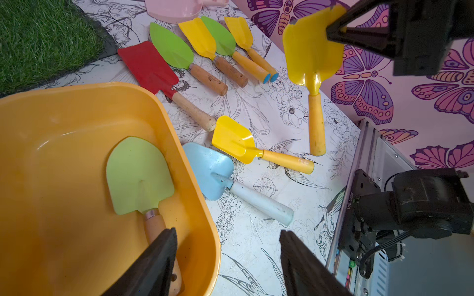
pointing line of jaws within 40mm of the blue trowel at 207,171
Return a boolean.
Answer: false
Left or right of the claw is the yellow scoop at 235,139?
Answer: right
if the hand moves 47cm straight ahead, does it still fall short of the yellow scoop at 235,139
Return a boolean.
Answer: false
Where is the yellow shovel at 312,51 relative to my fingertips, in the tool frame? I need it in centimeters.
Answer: right by 10.4, then up by 9.2, then forward by 17.3
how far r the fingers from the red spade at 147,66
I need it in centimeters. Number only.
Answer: 29.4
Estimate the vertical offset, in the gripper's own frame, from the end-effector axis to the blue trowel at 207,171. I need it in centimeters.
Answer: down by 6.4
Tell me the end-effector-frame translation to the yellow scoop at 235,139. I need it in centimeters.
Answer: right by 1.0, then down by 3.5, then forward by 20.1
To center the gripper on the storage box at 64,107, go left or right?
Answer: left
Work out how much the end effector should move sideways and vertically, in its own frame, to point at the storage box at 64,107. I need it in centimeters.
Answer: left by 18.5, then up by 3.9
